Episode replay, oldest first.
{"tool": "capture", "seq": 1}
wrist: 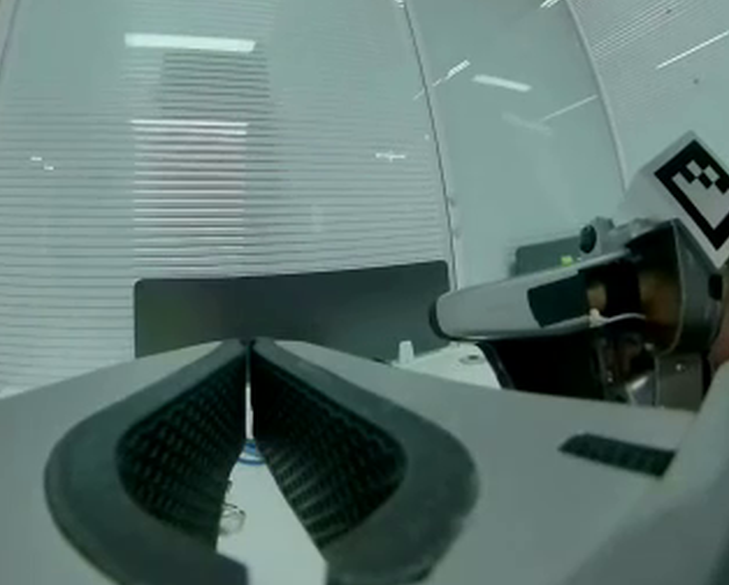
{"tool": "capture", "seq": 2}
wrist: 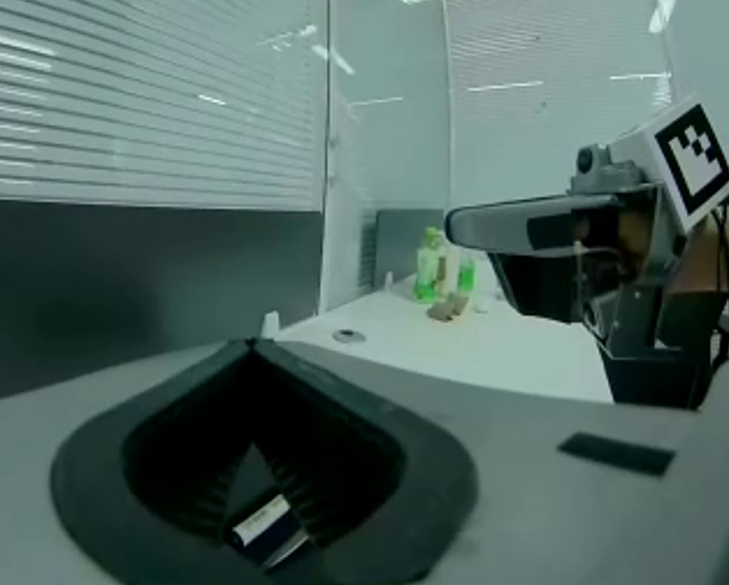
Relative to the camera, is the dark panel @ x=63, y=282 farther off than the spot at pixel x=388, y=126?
No

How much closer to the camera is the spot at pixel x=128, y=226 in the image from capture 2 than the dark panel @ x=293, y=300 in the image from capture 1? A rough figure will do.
44 cm

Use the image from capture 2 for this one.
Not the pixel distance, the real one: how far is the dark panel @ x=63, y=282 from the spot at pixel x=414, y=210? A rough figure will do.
About 115 cm

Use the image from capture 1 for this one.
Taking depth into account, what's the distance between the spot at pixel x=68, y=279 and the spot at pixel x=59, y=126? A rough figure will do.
About 36 cm

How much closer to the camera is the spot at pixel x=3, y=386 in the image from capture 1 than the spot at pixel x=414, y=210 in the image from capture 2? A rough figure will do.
77 cm

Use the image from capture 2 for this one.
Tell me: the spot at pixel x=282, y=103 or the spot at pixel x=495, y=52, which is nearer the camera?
The spot at pixel x=282, y=103

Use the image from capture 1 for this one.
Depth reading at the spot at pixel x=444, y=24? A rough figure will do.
About 106 cm

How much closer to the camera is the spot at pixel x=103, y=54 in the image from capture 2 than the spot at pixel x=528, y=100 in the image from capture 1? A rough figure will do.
99 cm

